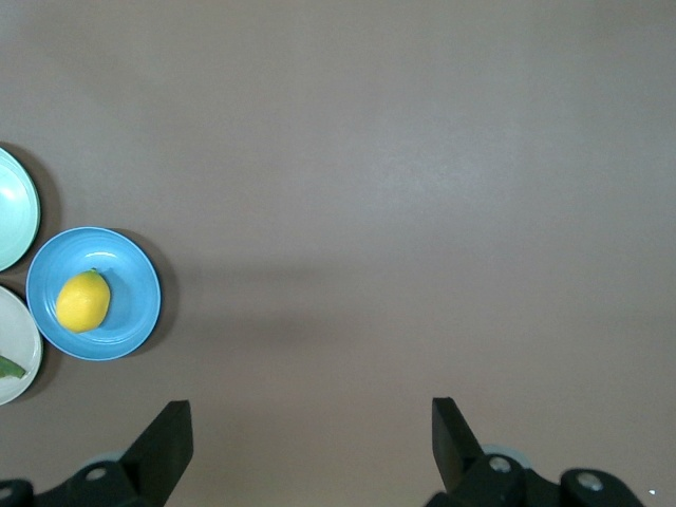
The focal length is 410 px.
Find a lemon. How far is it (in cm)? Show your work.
Pixel: (82, 300)
Edge pixels: (82, 273), (82, 331)
Size in the image = 331 − 273 = 58 px
Actual size ≈ 8.1 cm
Distance from the camera = focal length × actual size / size in the image = 410 × 8.1 / 58 = 57.3 cm
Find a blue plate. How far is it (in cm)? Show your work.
Pixel: (80, 248)
Edge pixels: (26, 294), (160, 294)
Size in the image = 160 − 26 = 134 px
Actual size ≈ 19.5 cm
Distance from the camera = focal length × actual size / size in the image = 410 × 19.5 / 134 = 59.7 cm
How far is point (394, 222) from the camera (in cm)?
58.5
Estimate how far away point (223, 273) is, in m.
0.601
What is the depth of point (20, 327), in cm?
60.8
